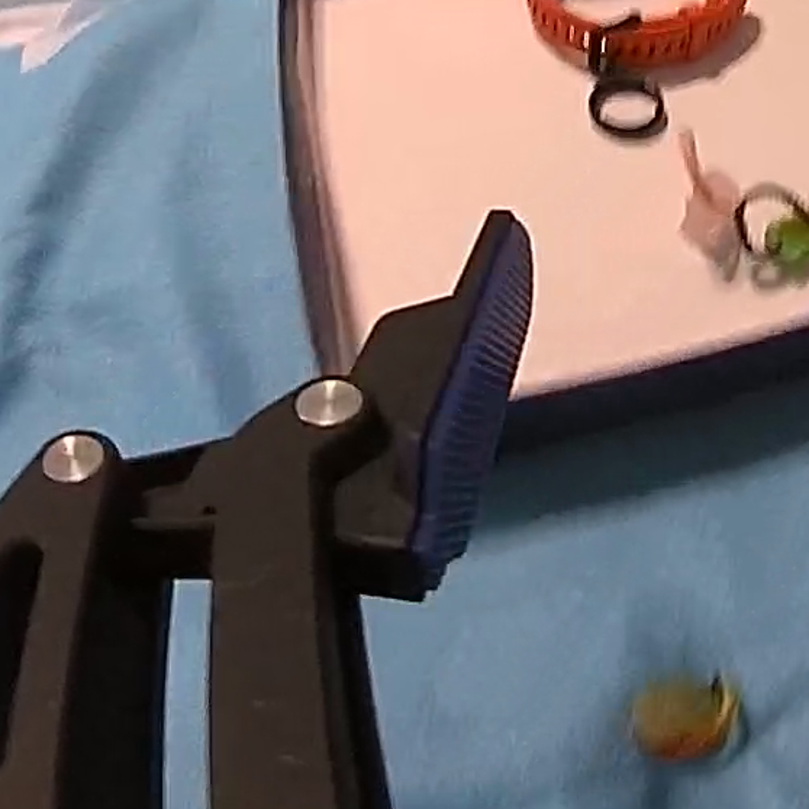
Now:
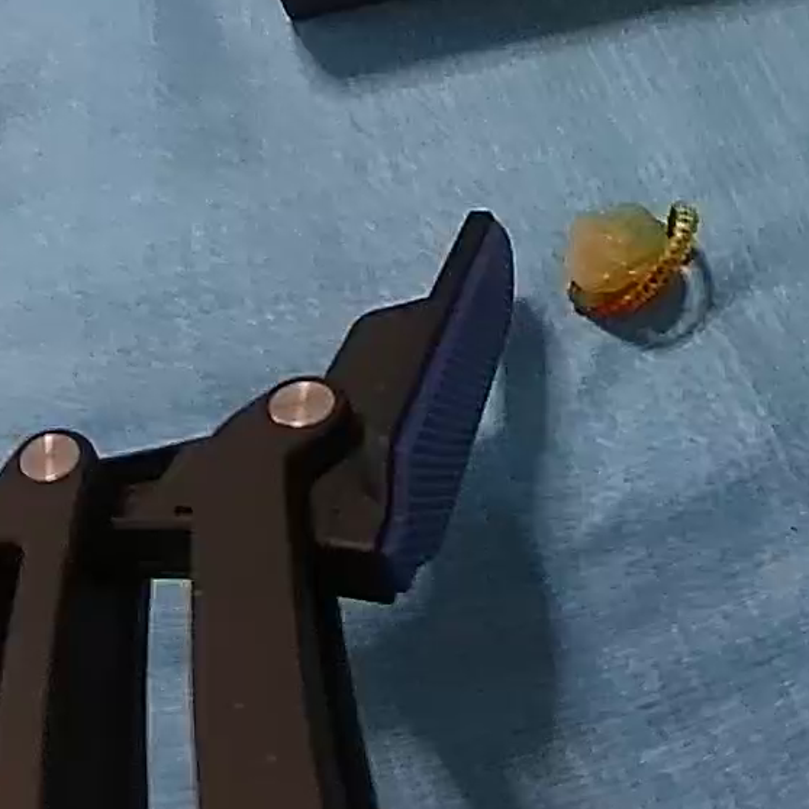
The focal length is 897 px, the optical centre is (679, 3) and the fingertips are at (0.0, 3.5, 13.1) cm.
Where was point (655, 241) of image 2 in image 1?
[703, 709]
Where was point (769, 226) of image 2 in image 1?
[794, 673]
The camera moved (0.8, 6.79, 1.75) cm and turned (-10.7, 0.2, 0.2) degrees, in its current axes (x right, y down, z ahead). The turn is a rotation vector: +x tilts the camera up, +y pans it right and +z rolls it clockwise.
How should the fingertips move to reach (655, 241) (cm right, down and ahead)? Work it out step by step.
Match in image 1: (703, 709)
Lens distortion: too large to triangulate
Depth ≈ 13.3 cm
Right of the camera = (x − centre x) × depth ÷ focal length = (655 − 679) × 13.3 ÷ 897 = -0.4 cm
Down from the camera = (y − centre y) × depth ÷ focal length = (241 − 3) × 13.3 ÷ 897 = 3.5 cm
From the fingertips = (right, down, depth) − fingertips = (-0.4, 3.5, 13.3) − (0.0, 3.5, 13.1) = (-0.4, 0.0, 0.2) cm
Would closing now pinch that exact spot? yes
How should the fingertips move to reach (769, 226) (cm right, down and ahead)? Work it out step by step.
Match in image 1: (794, 673)
Lens distortion: too large to triangulate
Depth ≈ 14.6 cm
Right of the camera = (x − centre x) × depth ÷ focal length = (769 − 679) × 14.6 ÷ 897 = 1.5 cm
Down from the camera = (y − centre y) × depth ÷ focal length = (226 − 3) × 14.6 ÷ 897 = 3.6 cm
From the fingertips = (right, down, depth) − fingertips = (1.5, 3.6, 14.6) − (0.0, 3.5, 13.1) = (1.5, 0.1, 1.5) cm
Would closing now pinch that exact spot? maybe
